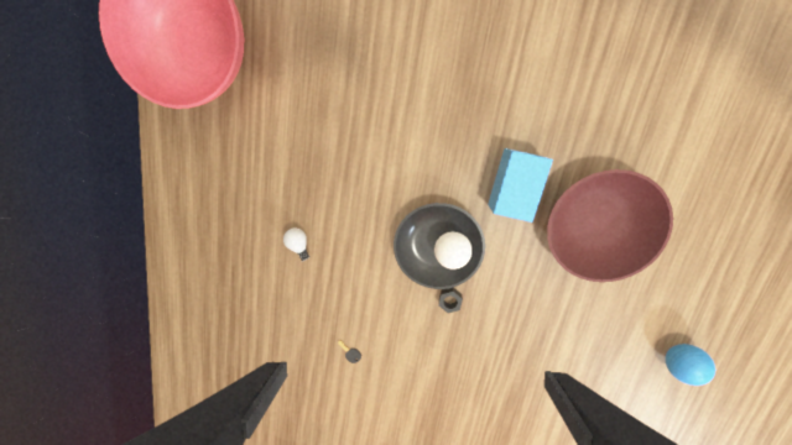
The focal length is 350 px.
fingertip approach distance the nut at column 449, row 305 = 0.309 m
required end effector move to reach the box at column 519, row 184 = 0.100 m to the right, 0.037 m up, 0.255 m forward
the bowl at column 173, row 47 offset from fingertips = 0.262 m to the left, 0.181 m up, 0.298 m forward
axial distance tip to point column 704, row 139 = 0.281 m
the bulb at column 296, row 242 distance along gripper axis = 0.293 m
